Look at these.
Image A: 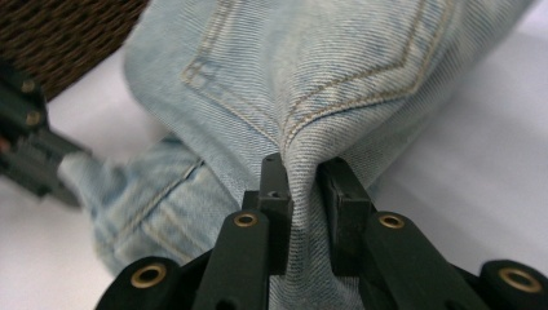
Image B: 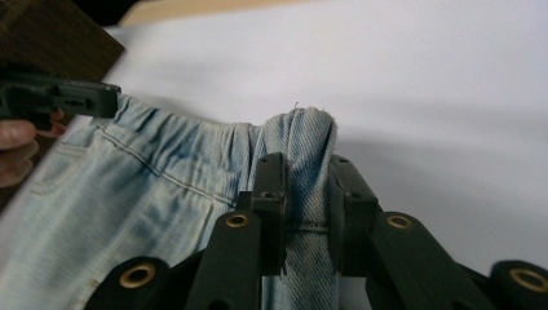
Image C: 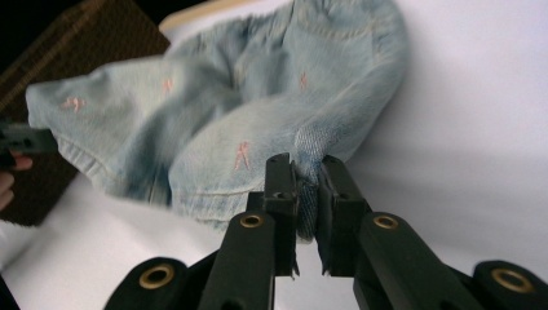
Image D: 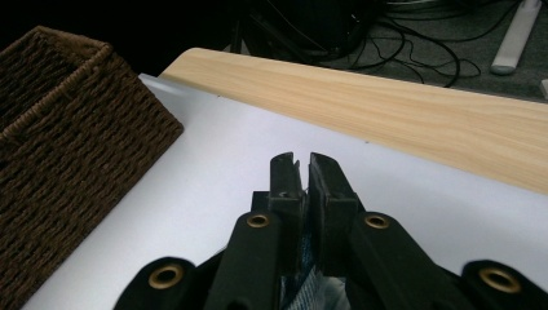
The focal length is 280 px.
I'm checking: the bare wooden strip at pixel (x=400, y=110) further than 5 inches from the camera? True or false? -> true
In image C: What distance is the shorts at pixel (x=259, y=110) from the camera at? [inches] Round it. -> approx. 8 inches
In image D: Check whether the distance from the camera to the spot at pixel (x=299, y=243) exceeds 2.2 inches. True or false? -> true
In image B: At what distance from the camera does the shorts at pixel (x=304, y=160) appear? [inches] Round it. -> approx. 4 inches
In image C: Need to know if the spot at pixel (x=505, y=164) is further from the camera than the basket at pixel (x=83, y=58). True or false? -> false
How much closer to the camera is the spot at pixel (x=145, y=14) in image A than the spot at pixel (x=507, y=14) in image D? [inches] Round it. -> 39 inches
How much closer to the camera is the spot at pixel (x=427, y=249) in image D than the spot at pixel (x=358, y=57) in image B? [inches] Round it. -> 1 inch
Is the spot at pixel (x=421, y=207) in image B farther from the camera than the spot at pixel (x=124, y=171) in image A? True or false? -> true
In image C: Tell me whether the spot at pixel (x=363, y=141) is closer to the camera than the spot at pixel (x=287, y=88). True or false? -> true
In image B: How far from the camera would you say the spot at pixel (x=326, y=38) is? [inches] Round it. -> approx. 9 inches
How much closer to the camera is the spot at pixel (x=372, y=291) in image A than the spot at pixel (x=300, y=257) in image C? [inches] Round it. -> 5 inches
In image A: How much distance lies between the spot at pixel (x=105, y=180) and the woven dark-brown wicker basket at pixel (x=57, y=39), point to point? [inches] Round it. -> approx. 11 inches
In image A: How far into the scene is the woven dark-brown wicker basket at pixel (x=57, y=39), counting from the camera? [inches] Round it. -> approx. 11 inches
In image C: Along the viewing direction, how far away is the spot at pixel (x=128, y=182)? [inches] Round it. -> approx. 10 inches
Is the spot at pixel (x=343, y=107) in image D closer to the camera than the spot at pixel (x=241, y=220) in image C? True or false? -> false
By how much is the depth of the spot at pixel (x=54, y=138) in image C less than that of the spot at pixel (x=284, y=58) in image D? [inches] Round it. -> 46 inches
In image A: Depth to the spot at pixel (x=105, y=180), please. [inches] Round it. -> approx. 4 inches
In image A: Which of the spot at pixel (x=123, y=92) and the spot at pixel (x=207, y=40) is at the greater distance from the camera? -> the spot at pixel (x=123, y=92)
